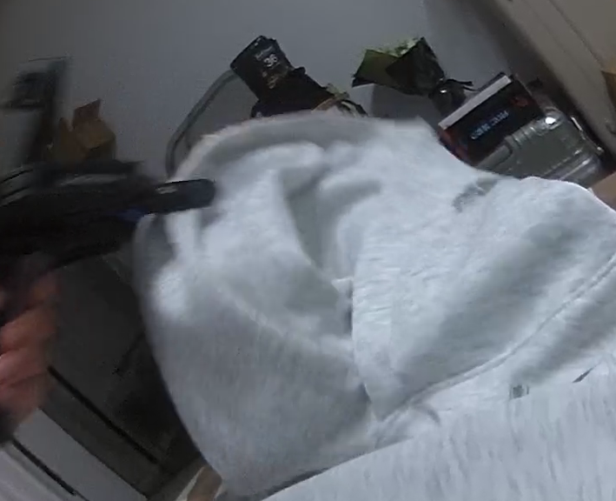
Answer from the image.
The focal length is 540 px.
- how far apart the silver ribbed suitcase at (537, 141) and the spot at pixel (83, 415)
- Close to 2.642 metres.
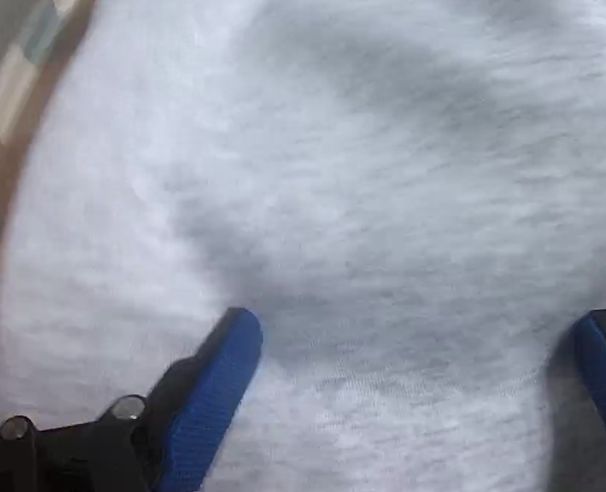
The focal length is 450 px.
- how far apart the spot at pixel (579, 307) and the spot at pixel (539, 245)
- Close to 0.021 metres.
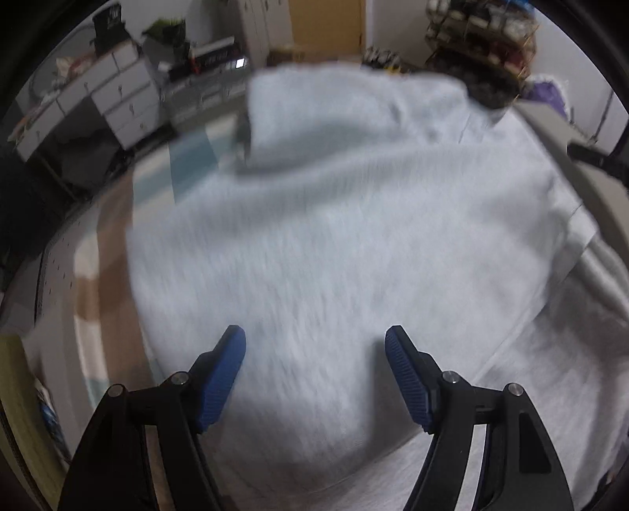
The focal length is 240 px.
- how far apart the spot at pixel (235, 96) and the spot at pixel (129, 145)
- Close to 0.803 metres.
